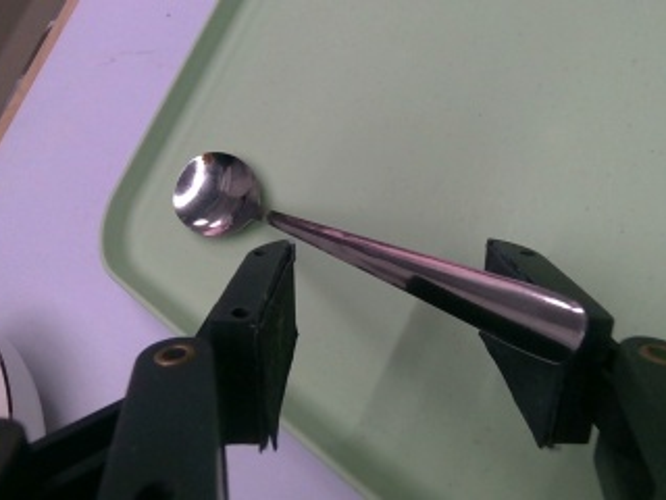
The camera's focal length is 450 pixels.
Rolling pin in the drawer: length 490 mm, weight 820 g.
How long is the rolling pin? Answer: The rolling pin is 490 mm long.
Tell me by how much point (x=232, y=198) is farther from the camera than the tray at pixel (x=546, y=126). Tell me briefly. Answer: Something like 4.9 centimetres.
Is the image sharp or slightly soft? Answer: Slightly soft and grainy
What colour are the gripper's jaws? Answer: Black
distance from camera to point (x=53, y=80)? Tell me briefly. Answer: Roughly 33.2 centimetres.
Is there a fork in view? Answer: No
